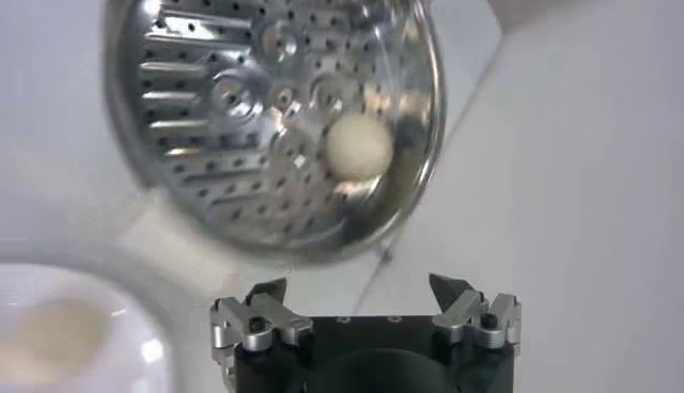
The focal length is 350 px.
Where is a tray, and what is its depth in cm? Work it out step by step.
Position in the image: (267, 108)
Edges: (115, 131), (444, 131)
Size in pixels = 444 - 115 = 329 px
Actual size ≈ 29.0 cm
Distance from the camera = focal length · actual size / size in pixels = 350 · 29.0 / 329 = 30.9 cm
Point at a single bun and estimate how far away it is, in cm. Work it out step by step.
Position in the image: (358, 146)
Edges: (359, 112), (359, 182)
Size in pixels = 182 - 112 = 70 px
Actual size ≈ 7.1 cm
Distance from the camera = focal length · actual size / size in pixels = 350 · 7.1 / 70 = 35.5 cm
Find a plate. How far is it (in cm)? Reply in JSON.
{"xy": [63, 332], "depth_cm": 36.7}
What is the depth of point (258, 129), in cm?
33.2
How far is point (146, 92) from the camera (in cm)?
27.7
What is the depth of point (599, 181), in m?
0.45
